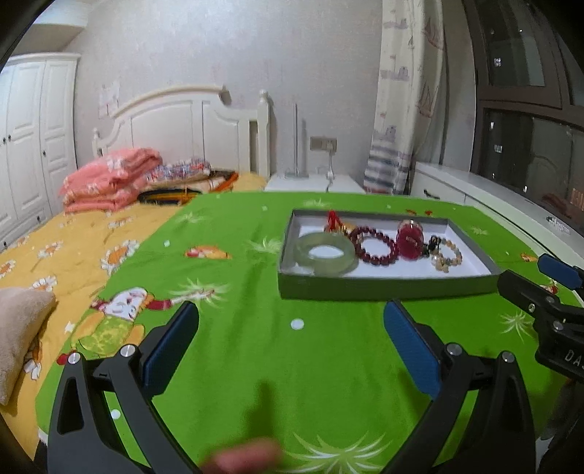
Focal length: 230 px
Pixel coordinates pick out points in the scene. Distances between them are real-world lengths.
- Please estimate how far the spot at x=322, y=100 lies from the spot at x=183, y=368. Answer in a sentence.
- From the spot at x=322, y=100 to the spot at x=183, y=368 it is 1484 millimetres.
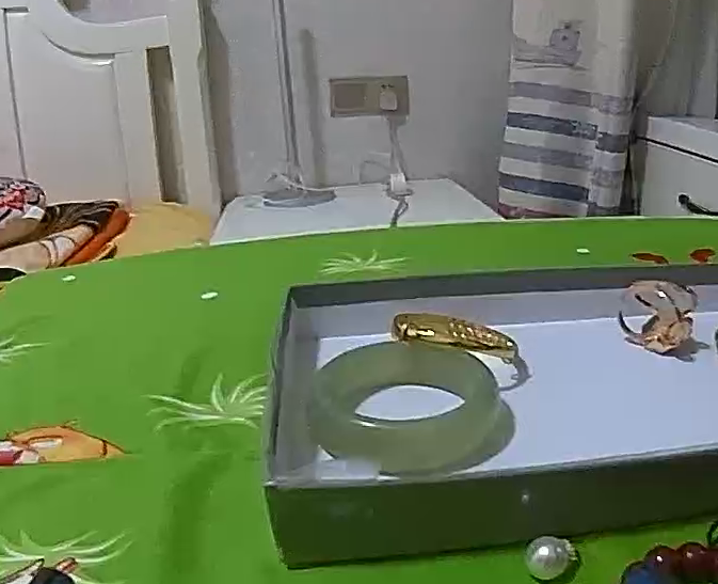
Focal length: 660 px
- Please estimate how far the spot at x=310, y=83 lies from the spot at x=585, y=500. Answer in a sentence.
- From the spot at x=310, y=83 to the spot at x=585, y=500 it is 1336 millimetres.
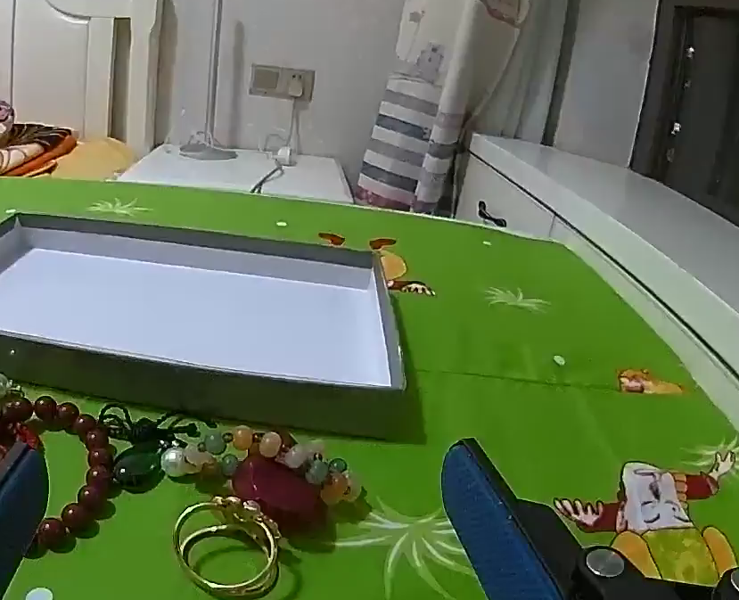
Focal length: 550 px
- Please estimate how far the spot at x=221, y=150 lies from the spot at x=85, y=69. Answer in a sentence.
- From the spot at x=221, y=150 to the spot at x=85, y=69 it is 459 millimetres.
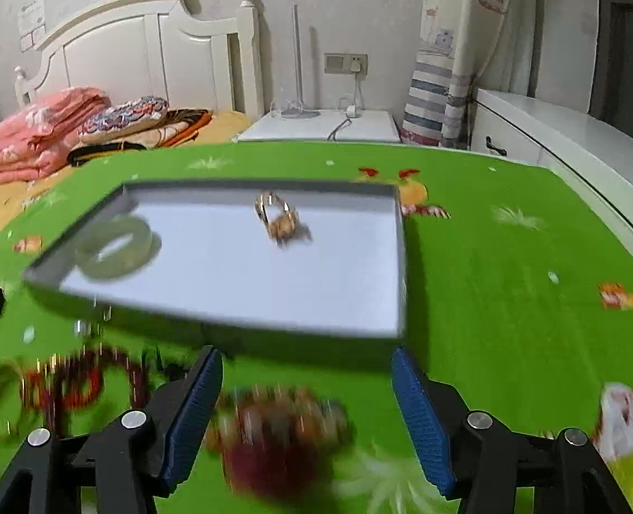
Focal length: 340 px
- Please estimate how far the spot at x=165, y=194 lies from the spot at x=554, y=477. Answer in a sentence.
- From the spot at x=165, y=194 to the spot at x=554, y=477 it is 369 millimetres.
